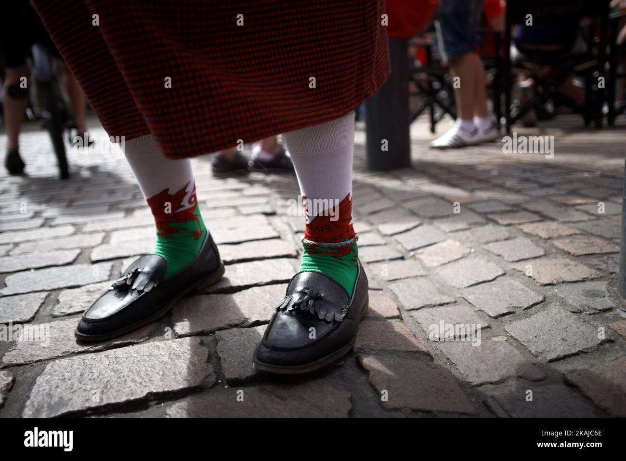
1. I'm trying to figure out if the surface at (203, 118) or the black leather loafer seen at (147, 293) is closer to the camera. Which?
the surface at (203, 118)
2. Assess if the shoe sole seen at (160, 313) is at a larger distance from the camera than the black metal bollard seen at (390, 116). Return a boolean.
false
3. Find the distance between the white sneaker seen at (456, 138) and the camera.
93 in
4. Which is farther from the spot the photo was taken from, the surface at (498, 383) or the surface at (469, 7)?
the surface at (469, 7)
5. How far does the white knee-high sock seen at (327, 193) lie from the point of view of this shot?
33 in
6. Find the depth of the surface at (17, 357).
33 in
